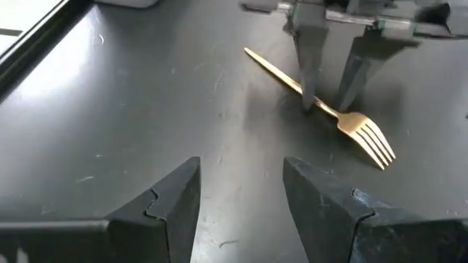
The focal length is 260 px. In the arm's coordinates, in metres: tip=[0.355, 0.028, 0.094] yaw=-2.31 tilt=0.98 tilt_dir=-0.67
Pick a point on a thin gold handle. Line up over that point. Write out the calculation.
Thin gold handle: pixel (285, 78)
Spot straight below the gripper: (247, 227)
Offset right in the picture: about 0.048 m
Offset up in the picture: about 0.143 m
Picture right, in the arm's axes = (cos(yaw), sin(yaw)) = (cos(-2.31), sin(-2.31)) = (-0.674, -0.739)
Picture up, in the arm's axes = (-sin(yaw), cos(yaw)) = (0.739, -0.674)
Move = offset right * picture right + offset up * picture up = 0.048 * (-0.674, -0.739) + 0.143 * (0.739, -0.674) = (0.073, -0.132) m
Goal = tip + move = (0.355, 0.028) + (0.073, -0.132) = (0.428, -0.104) m
Distance to move = sqrt(0.073^2 + (-0.132)^2) = 0.151 m
Lined up before moving (within 0.02 m)? 0.151 >= 0.02, so no
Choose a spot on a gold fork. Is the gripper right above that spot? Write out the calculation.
Gold fork: pixel (356, 126)
Spot straight below the gripper: (247, 227)
Offset right in the picture: about 0.095 m
Offset up in the picture: about 0.072 m
Picture right, in the arm's axes = (cos(yaw), sin(yaw)) = (cos(-2.31), sin(-2.31)) = (-0.674, -0.739)
Picture up, in the arm's axes = (-sin(yaw), cos(yaw)) = (0.739, -0.674)
Move = offset right * picture right + offset up * picture up = 0.095 * (-0.674, -0.739) + 0.072 * (0.739, -0.674) = (-0.011, -0.119) m
Goal = tip + move = (0.355, 0.028) + (-0.011, -0.119) = (0.344, -0.091) m
Distance to move = sqrt((-0.011)^2 + (-0.119)^2) = 0.120 m
Lined up (within 0.02 m)? 0.120 >= 0.02, so no
